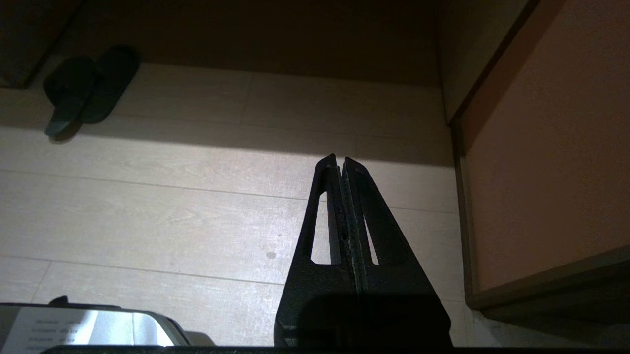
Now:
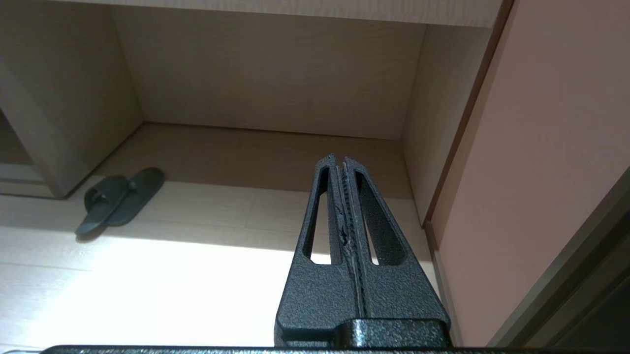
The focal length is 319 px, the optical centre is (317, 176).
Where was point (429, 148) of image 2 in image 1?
[475, 22]
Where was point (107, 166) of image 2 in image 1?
[65, 43]
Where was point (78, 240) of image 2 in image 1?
[51, 140]
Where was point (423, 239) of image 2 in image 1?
[446, 140]
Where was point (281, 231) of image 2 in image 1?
[282, 128]
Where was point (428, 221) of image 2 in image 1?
[457, 120]
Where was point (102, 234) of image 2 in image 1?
[78, 133]
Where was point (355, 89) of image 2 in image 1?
out of view
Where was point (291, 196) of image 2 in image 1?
[294, 83]
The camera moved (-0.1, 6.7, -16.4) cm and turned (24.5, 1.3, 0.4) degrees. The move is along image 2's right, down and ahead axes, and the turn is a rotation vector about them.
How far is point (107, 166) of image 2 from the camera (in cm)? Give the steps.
In image 1: (65, 43)
Lens distortion: small
Corrected for the turn = (65, 43) rotated by (-24.5, -1.3, -0.4) degrees = (73, 187)
Disparity in x = 73 - 107 = -34 px
Pixels from centre = 73 - 317 = -244 px
Depth = (focal length · move right - pixels from centre · move ahead) / disparity = (319 · (-0.1) - (-244) · (-16.4)) / (-34) = (-31.9 - 4001.6) / (-34) = -4033.5 / (-34) = 118.6 cm
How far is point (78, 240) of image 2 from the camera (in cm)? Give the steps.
In image 1: (51, 140)
Lens distortion: small
Corrected for the turn = (51, 140) rotated by (-24.5, -1.3, -0.4) degrees = (26, 283)
Disparity in x = 26 - 78 = -52 px
Pixels from centre = 26 - 317 = -291 px
Depth = (focal length · move right - pixels from centre · move ahead) / disparity = (319 · (-0.1) - (-291) · (-16.4)) / (-52) = (-31.9 - 4772.4) / (-52) = -4804.3 / (-52) = 92.4 cm
